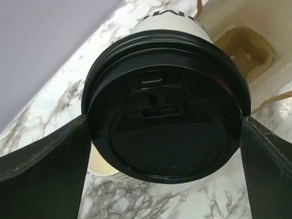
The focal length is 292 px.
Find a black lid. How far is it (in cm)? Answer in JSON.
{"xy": [165, 125], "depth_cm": 13.9}
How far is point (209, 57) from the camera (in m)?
0.14
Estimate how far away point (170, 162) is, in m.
0.15
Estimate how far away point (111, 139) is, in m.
0.14
